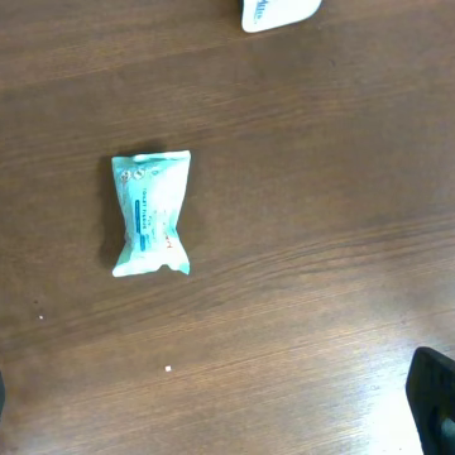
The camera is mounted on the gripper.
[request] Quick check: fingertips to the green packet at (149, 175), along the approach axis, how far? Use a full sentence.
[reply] The fingertips would draw level with the green packet at (149, 175) after a forward move of 12 in.
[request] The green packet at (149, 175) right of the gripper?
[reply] no
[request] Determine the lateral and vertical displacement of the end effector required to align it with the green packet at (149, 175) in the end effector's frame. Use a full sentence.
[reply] Aligning the claw with the green packet at (149, 175) in the gripper's frame takes 2 in to the left and 2 in down.
